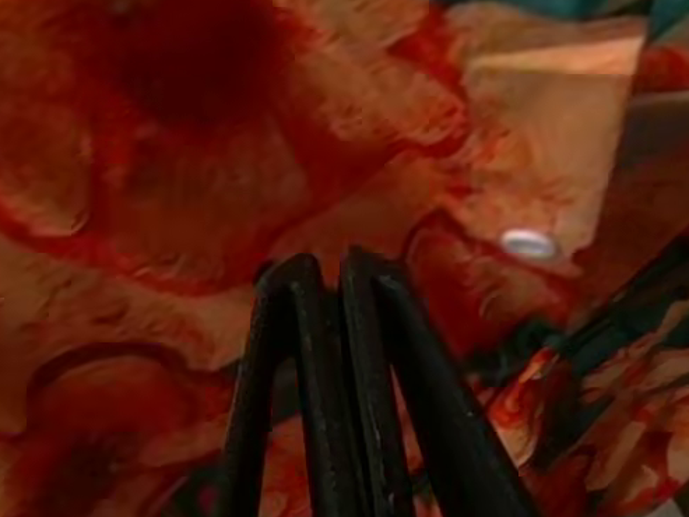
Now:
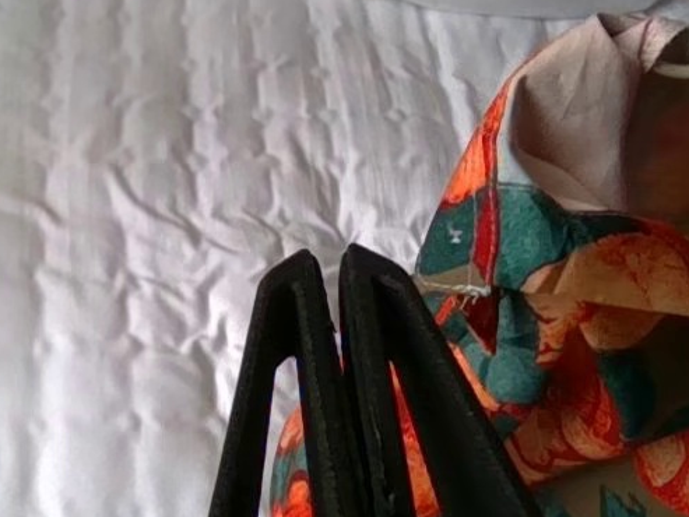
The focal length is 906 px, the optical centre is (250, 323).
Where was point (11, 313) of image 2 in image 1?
out of view
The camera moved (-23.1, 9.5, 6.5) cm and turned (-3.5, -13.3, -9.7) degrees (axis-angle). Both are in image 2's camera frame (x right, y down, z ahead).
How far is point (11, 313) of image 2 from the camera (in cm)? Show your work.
In image 1: out of view, so can't triangulate
Depth by eye ≈ 67.5 cm
